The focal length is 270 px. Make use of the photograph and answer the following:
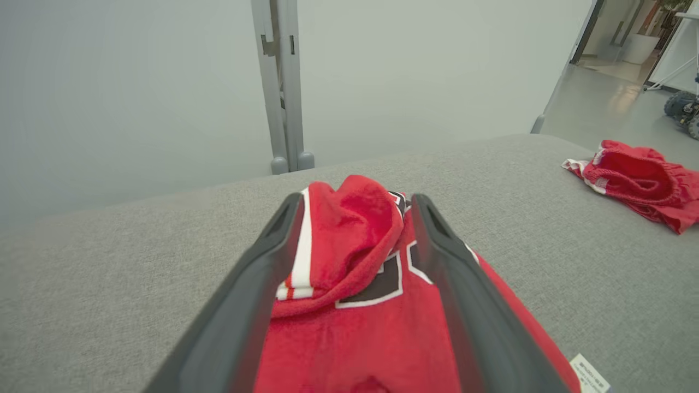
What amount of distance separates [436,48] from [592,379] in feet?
2.304

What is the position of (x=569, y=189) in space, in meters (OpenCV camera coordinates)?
(0.309, 0.002, 0.363)

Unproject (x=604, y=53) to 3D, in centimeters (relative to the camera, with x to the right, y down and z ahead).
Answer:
(329.5, -173.7, 324.7)

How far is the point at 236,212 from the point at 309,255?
17.9 centimetres

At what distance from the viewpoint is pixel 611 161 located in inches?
14.53

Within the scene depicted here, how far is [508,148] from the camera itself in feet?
1.565

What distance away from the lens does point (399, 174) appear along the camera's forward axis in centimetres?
37.4

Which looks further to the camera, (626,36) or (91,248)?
(626,36)

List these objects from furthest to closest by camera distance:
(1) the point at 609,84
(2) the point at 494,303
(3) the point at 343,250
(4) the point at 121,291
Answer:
(1) the point at 609,84, (4) the point at 121,291, (3) the point at 343,250, (2) the point at 494,303

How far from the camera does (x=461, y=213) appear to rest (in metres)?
0.303

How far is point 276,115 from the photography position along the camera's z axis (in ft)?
1.967

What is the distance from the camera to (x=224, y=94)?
52.8 centimetres

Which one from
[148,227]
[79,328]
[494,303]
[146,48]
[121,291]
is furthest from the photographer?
[146,48]

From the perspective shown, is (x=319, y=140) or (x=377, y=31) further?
(x=319, y=140)

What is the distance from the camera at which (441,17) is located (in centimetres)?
63.1

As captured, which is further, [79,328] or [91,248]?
[91,248]

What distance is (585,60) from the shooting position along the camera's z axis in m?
3.420

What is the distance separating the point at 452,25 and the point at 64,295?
83.2 cm

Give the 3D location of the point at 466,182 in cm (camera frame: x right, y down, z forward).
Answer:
(16.0, -0.8, 36.1)

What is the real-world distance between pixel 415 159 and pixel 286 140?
1.145 feet

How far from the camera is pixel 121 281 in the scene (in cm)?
21.5

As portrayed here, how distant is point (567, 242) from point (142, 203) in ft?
1.576

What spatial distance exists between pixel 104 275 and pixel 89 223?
3.84 inches
